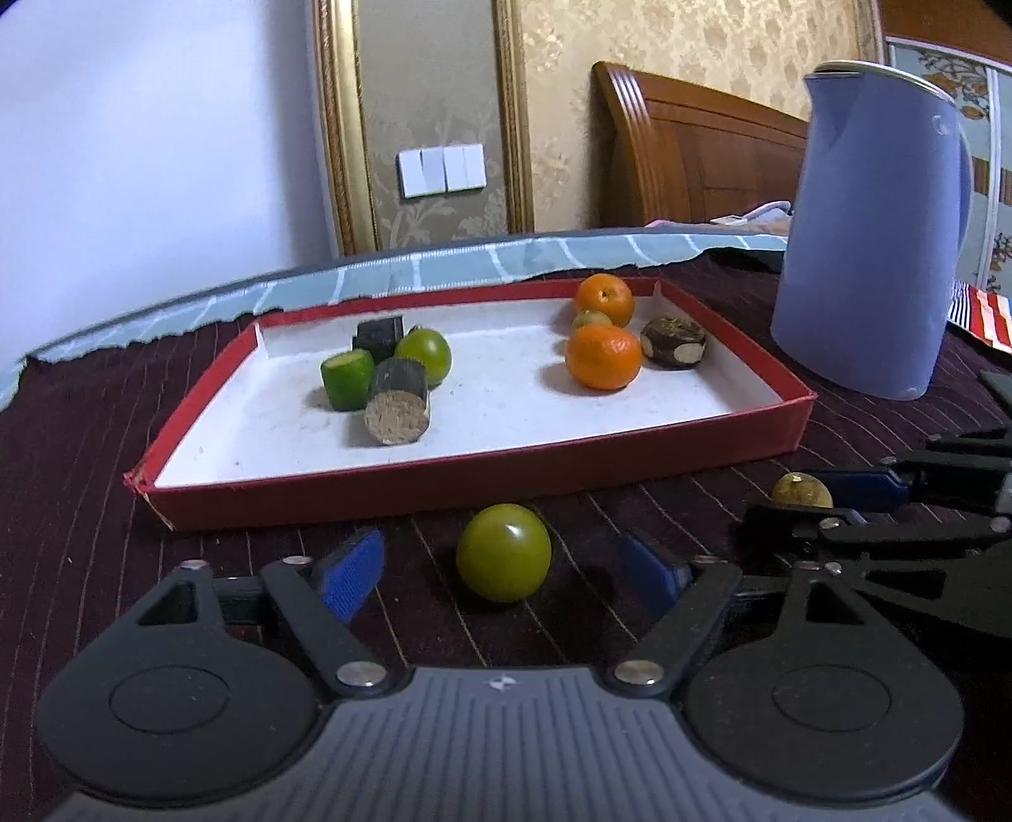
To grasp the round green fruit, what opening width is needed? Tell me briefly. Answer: Best guess: 0.032 metres.
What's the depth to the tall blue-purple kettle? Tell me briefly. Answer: About 0.212 metres from the camera.
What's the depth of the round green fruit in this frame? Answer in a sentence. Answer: It's 0.147 metres away.
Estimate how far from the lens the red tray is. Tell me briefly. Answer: Somewhere near 0.184 metres.
